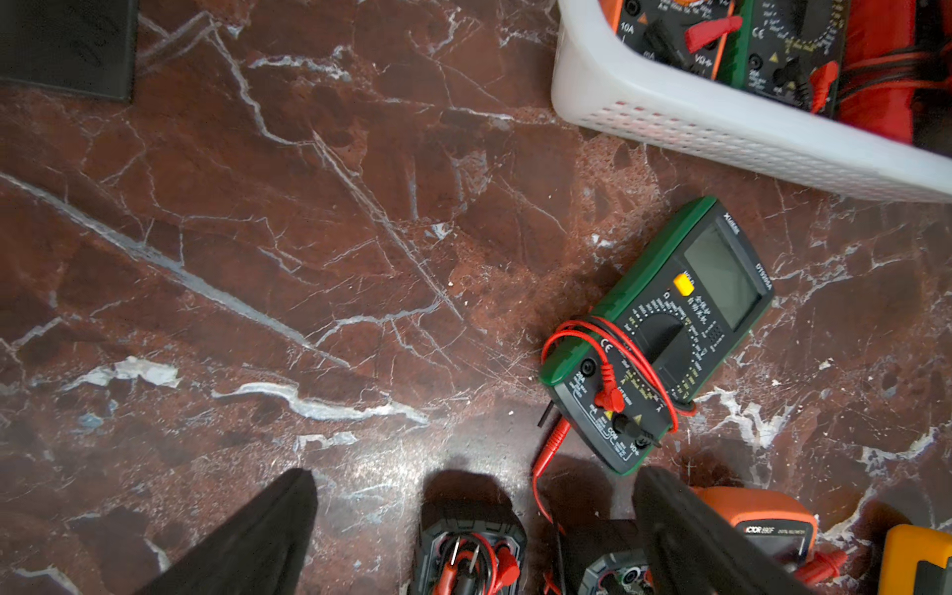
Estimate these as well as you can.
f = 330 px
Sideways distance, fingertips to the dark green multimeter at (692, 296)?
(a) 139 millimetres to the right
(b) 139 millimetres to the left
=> a
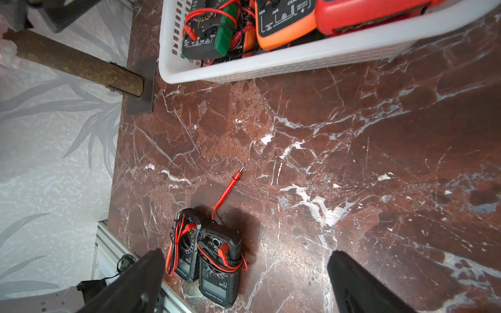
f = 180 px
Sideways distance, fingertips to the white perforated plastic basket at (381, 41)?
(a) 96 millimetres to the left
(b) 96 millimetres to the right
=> b
